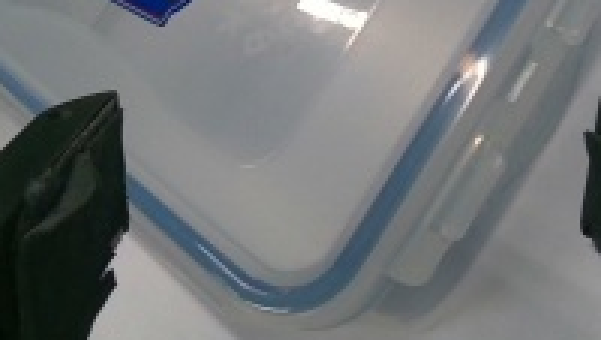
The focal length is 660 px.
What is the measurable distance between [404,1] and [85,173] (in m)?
0.071

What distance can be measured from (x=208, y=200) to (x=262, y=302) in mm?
23

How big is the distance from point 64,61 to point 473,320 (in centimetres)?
12.2

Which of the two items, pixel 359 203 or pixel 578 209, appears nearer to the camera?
pixel 359 203

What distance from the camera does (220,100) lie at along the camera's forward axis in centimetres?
13.5

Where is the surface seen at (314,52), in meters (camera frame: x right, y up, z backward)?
(0.003, 0.023, -0.128)

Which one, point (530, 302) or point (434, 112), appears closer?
point (434, 112)

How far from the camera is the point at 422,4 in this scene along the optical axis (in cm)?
12.0

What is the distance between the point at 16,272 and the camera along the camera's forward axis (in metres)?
0.066

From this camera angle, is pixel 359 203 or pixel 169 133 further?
pixel 169 133

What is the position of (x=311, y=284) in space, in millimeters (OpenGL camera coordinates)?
(2, -19, -116)

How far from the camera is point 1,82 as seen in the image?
6.91 inches

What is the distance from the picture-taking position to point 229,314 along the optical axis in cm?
20.2

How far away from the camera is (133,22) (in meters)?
0.155

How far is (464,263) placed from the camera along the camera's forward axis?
17.4cm

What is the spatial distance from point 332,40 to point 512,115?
0.121 feet

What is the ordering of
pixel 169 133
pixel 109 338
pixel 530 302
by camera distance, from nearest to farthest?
pixel 169 133 → pixel 530 302 → pixel 109 338

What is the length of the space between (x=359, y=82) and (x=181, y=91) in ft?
0.137

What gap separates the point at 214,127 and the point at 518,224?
85 mm

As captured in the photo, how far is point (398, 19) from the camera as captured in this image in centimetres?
12.1

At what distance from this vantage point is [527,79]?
0.388 feet

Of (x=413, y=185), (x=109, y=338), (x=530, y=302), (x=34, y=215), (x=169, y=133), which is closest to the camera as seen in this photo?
(x=34, y=215)

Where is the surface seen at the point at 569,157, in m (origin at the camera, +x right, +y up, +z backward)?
(0.069, 0.003, -0.169)
